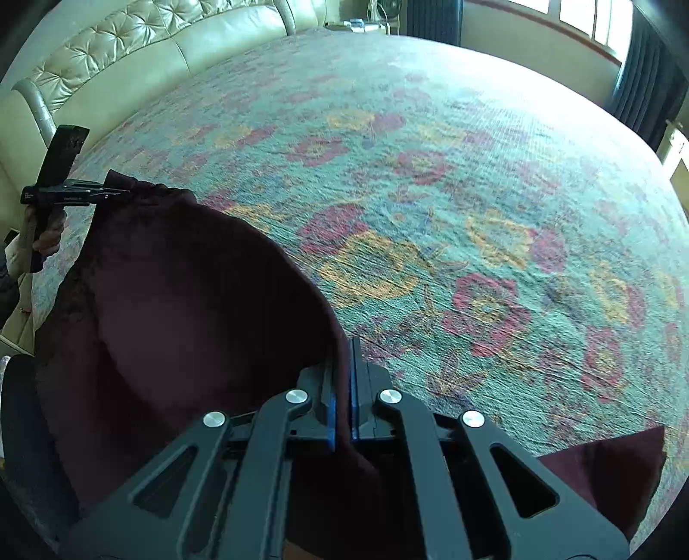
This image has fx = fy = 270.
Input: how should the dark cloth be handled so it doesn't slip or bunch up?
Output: pinch it firmly by the edge and move it slowly, keeping it spread out between the two grippers.
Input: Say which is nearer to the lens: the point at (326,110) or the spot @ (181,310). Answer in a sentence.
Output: Of the spot @ (181,310) and the point at (326,110), the one nearer the lens is the spot @ (181,310).
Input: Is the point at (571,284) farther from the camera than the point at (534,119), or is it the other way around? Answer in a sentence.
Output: Of the point at (571,284) and the point at (534,119), the more remote from the camera is the point at (534,119).
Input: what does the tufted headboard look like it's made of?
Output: it looks like shiny cream-colored leather or faux leather.
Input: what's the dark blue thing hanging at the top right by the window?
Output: it's a curtain.
